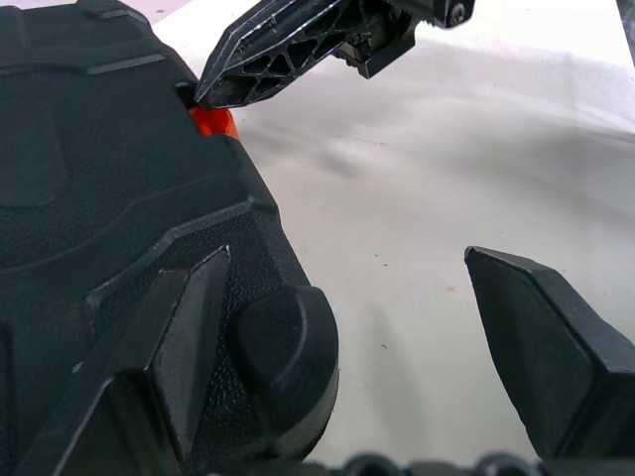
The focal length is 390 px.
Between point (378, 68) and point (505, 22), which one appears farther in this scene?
point (505, 22)

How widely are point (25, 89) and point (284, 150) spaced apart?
0.12 m

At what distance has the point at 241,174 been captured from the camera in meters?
0.12

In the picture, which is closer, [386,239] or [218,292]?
[218,292]

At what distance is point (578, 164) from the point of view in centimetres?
22.7

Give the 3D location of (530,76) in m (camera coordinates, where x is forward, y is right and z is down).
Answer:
(0.287, 0.158, -0.121)

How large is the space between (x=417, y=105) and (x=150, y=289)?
22.2 centimetres

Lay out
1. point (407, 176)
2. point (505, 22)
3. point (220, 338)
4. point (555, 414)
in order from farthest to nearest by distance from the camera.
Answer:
point (505, 22) → point (407, 176) → point (220, 338) → point (555, 414)

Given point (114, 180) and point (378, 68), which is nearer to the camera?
point (114, 180)

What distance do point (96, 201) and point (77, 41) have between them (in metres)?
0.10

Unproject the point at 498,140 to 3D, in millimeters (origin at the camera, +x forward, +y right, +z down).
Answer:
(236, 110, -60)

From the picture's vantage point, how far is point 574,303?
7.0cm

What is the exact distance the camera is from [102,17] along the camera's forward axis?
0.608 ft

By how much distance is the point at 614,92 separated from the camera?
28.0 centimetres

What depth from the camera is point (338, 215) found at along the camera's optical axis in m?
0.19

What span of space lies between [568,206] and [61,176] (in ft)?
0.75

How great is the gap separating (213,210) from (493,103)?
0.735 ft

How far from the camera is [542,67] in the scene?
0.972ft

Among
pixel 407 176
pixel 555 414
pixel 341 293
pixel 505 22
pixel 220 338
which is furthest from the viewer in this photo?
pixel 505 22

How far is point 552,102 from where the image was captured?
26.7cm

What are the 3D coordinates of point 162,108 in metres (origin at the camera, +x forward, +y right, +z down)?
(0.144, -0.057, -0.048)

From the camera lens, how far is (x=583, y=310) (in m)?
0.07

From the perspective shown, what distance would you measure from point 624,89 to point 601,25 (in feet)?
0.37
